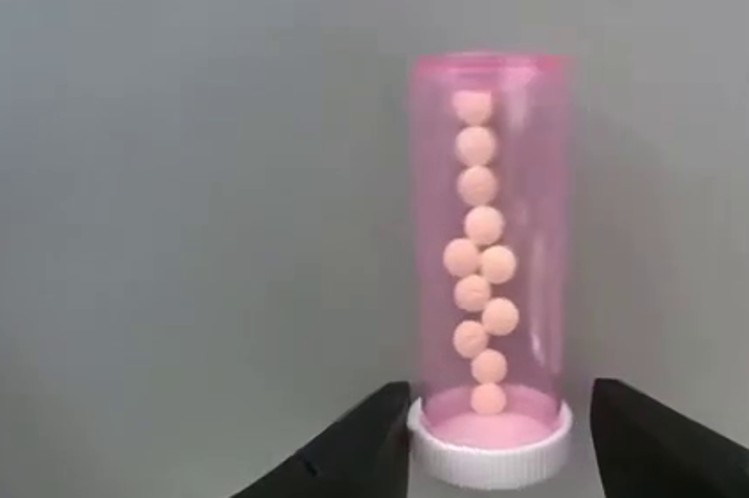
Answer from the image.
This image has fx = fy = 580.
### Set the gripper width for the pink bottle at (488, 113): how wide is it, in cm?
Approx. 2.6 cm

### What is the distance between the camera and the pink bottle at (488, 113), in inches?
Approx. 3.6 in

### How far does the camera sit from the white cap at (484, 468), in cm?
Approx. 9.2 cm

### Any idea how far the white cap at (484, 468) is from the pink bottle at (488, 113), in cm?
Approx. 5.6 cm

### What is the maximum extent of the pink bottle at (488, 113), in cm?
Approx. 6.9 cm

